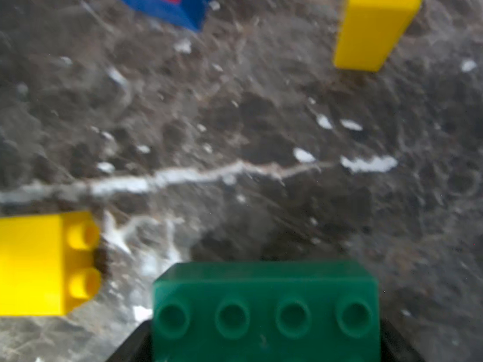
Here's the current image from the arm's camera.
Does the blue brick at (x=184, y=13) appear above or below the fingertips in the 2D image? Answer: above
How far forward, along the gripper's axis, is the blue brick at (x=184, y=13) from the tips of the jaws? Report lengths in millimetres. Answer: 47 mm
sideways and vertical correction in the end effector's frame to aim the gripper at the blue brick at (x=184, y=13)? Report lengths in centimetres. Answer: left by 2.7 cm / up by 8.5 cm
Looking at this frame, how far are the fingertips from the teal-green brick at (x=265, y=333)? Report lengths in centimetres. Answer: 2.0 cm
